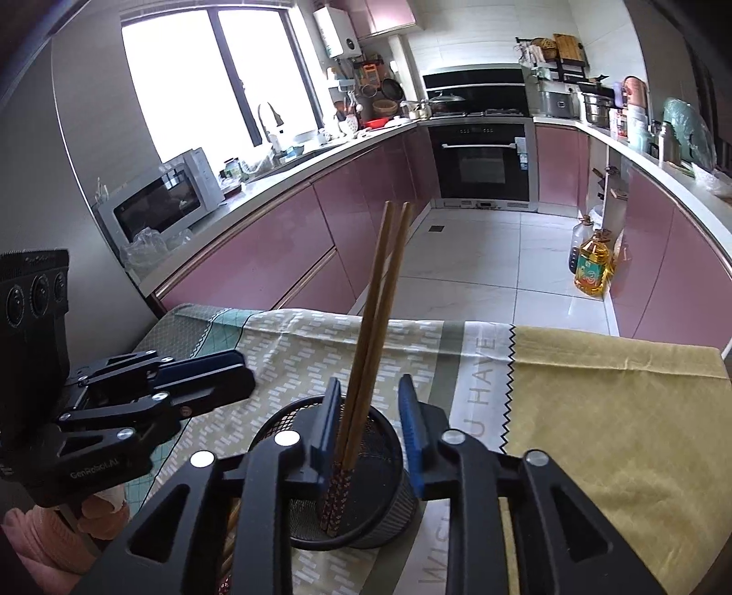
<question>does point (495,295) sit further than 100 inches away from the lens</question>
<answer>no</answer>
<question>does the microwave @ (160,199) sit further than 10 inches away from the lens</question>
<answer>yes</answer>
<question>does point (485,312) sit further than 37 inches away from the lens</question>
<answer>yes</answer>
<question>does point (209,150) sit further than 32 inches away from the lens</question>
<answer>yes</answer>
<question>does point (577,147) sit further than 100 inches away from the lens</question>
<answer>no</answer>
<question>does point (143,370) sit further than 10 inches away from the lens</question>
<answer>no</answer>
